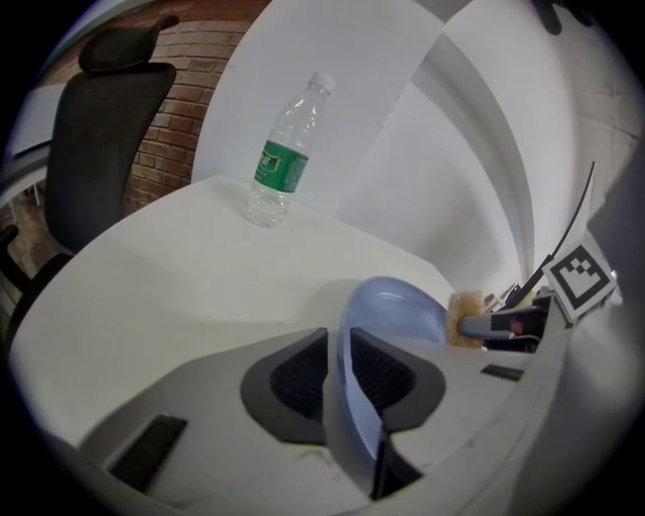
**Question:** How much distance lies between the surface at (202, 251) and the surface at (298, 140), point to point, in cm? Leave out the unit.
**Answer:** 17.4

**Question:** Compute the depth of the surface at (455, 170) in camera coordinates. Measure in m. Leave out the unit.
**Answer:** 0.522

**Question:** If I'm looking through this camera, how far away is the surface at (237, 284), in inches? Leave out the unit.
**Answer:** 5.1

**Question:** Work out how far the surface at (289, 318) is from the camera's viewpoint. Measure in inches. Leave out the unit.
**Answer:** 5.1

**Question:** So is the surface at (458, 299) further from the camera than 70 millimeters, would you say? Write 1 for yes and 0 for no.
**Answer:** 1

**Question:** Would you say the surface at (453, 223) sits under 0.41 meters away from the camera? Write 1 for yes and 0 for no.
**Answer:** 0

